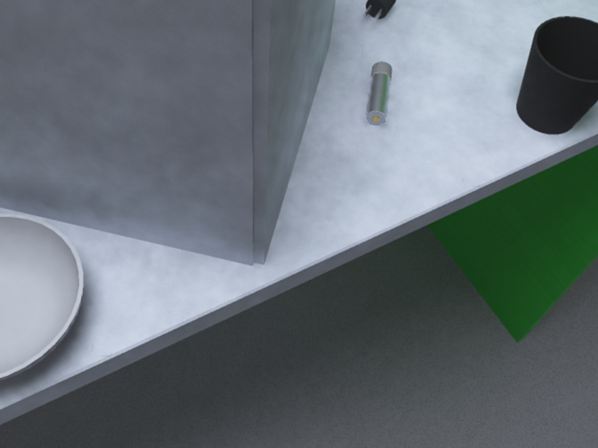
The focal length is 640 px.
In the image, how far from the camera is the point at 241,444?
1.253m

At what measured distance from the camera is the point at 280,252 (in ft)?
1.814

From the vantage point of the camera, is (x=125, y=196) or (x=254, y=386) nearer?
(x=125, y=196)

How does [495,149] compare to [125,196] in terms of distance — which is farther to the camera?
[495,149]

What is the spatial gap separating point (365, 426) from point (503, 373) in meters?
0.322

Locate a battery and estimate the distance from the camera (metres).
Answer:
[378,93], 0.633 metres

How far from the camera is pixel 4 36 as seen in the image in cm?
37.9

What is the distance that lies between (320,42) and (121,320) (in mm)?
306

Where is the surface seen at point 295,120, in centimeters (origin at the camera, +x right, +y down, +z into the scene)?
(-0.3, -8.7, 53.9)

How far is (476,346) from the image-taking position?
1392 mm

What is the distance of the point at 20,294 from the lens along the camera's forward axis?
51.3 cm

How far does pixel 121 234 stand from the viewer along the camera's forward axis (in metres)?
0.551

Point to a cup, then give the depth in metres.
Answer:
(573,55), 0.638 metres

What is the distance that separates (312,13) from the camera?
49.2cm

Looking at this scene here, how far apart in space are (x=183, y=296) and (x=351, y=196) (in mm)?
178

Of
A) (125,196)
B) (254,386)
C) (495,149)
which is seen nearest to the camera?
(125,196)

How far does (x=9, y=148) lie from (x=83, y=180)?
0.057 m

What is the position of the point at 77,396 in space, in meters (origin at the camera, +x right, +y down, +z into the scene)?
(-0.442, 0.346, 1.284)

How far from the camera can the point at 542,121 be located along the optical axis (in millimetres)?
631
